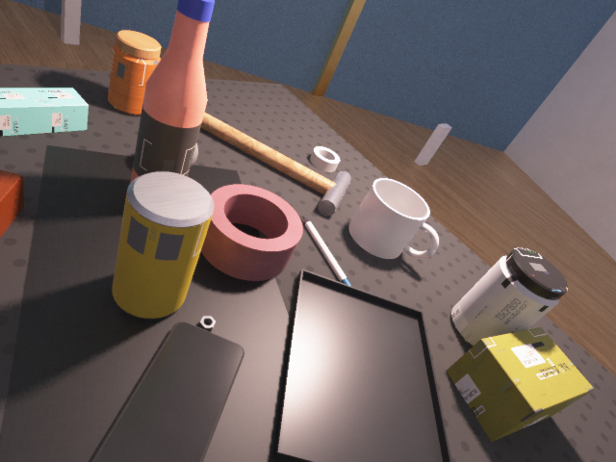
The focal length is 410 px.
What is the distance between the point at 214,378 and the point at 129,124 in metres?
0.407

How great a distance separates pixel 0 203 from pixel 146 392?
0.684 feet

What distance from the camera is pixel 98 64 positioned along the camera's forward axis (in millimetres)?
2231

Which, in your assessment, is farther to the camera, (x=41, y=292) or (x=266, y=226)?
(x=266, y=226)

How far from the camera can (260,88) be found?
34.36 inches

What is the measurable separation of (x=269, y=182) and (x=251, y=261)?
211 millimetres

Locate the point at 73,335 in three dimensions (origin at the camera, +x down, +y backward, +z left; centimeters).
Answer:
(8.5, -33.0, 19.1)

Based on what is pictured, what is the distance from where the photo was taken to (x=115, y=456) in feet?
0.897

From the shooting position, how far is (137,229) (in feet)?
0.991

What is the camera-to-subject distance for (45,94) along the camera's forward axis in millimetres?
492

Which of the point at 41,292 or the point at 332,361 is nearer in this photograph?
the point at 41,292

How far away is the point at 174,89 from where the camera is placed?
0.384m

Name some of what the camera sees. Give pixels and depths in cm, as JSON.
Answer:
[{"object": "box", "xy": [517, 381], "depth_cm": 39.9}, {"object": "tray", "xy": [357, 380], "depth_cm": 40.3}, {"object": "jar", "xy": [509, 296], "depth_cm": 46.2}, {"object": "pen", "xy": [326, 252], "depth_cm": 52.7}]

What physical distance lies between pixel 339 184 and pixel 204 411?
0.406 meters

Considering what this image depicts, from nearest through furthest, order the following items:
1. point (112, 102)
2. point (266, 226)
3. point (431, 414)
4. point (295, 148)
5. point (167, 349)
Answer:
point (167, 349) → point (431, 414) → point (266, 226) → point (112, 102) → point (295, 148)

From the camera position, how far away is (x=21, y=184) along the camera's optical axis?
0.384 m

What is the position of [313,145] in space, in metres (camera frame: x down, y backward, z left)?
(-0.161, -0.765, -0.010)

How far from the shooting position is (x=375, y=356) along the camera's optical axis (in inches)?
17.14
